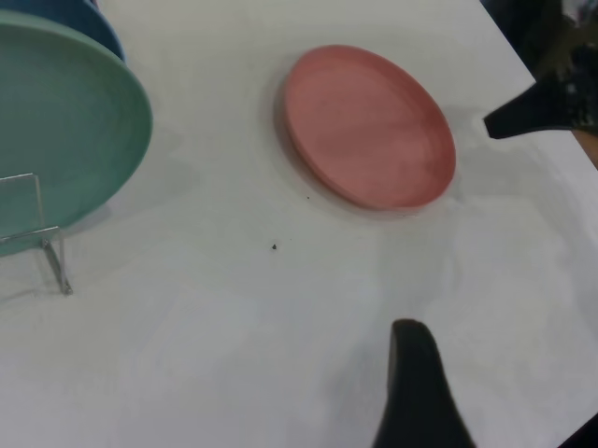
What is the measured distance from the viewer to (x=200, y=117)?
1.699 ft

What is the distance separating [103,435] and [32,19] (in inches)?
9.84

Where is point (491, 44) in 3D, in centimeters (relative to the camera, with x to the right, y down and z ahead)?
(25.8, -26.0, 80.4)

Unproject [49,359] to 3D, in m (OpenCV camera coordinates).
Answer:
(-0.164, 0.083, 0.372)

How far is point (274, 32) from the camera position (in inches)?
24.20

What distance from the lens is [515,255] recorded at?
2.036 feet

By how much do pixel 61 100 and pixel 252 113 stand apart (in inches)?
9.82

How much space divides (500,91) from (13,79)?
2.058 feet

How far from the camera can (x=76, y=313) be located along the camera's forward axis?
1.287ft

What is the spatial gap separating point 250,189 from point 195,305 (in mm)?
123

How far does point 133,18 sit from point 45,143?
9.57 inches

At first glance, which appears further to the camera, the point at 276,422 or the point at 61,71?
the point at 276,422

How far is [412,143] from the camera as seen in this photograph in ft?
2.051

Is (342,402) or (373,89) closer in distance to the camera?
(342,402)

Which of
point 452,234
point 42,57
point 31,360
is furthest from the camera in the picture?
point 452,234

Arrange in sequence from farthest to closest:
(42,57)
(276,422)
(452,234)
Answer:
1. (452,234)
2. (276,422)
3. (42,57)

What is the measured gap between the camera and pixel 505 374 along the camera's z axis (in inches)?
21.10

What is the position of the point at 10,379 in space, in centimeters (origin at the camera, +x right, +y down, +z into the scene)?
(-18.2, 9.2, 35.8)

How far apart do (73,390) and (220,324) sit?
0.110 metres

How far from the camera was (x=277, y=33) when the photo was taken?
2.022 ft

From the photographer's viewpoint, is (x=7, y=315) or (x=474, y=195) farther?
(x=474, y=195)

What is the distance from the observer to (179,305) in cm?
42.7

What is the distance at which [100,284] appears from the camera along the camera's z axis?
0.408 m
